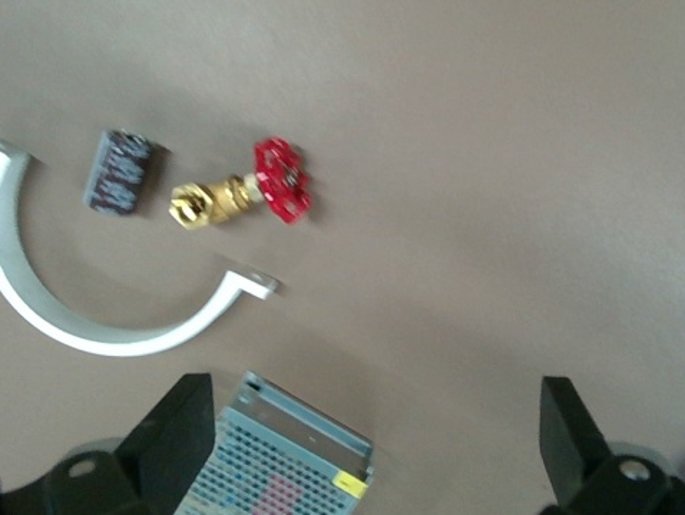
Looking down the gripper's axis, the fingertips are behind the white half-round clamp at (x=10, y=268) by 17.9 centimetres.
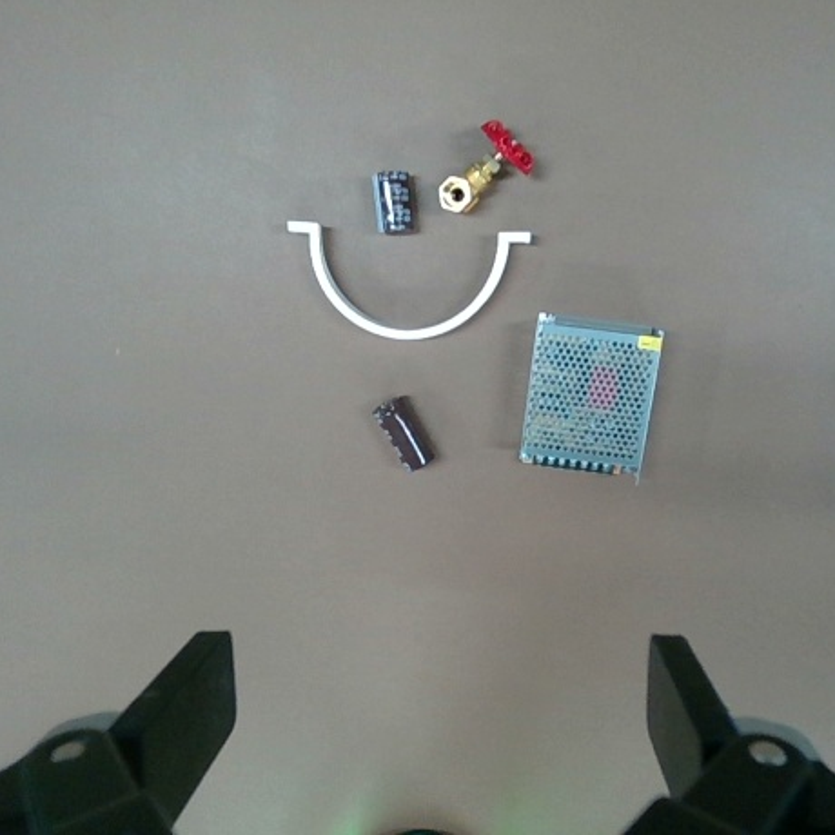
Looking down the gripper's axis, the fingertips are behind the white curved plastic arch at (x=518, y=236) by 41.5 centimetres.
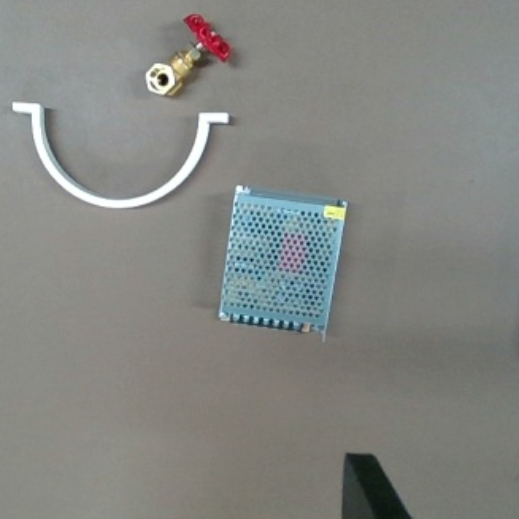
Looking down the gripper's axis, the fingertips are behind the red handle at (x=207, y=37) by 37.9 centimetres.
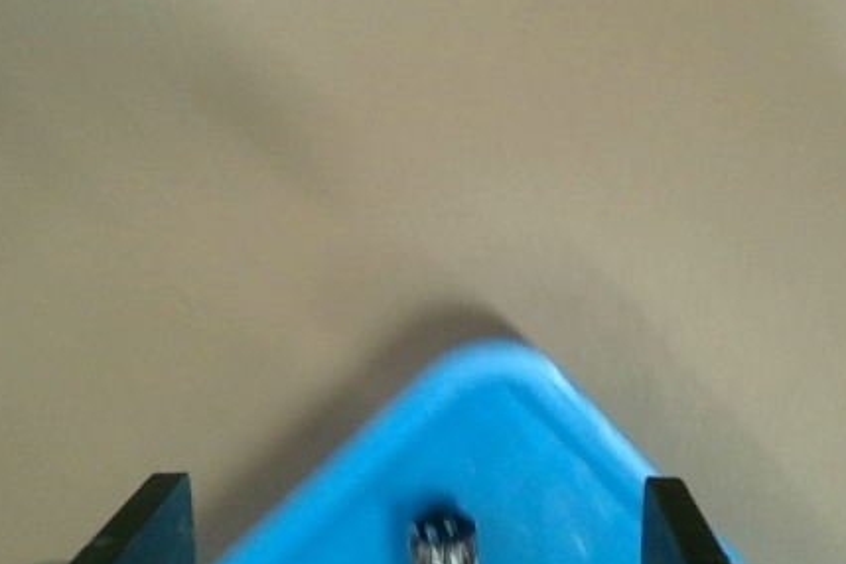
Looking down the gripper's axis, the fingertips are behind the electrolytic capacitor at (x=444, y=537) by 15.0 centimetres.
